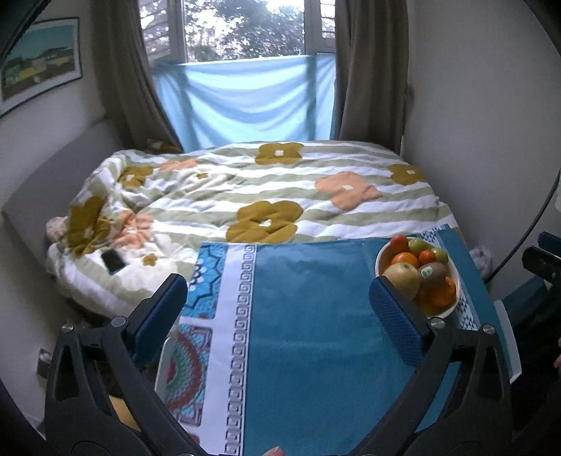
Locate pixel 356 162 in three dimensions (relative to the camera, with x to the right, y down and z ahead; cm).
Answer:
(41.9, -28.4, 109.8)

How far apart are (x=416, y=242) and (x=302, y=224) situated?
43.9 cm

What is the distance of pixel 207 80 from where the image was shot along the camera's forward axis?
1.26 meters

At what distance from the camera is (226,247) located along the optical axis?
1.527ft

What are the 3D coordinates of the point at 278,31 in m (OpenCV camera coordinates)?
(-0.007, -1.272, 1.095)

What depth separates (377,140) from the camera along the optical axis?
4.689 feet

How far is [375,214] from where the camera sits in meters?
0.81

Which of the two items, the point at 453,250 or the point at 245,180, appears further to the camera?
the point at 245,180

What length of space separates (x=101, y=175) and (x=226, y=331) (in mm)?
903

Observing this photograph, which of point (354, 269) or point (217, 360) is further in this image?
point (354, 269)

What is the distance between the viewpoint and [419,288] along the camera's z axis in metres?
0.30

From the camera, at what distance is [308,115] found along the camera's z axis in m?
1.49

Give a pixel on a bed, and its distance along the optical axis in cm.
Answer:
[263,196], 92.0 cm

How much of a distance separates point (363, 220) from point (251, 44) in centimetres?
135.7

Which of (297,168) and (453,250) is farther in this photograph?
(297,168)

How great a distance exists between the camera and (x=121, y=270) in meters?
0.61

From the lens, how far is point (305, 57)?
3.946 feet

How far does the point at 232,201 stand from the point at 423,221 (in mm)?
813
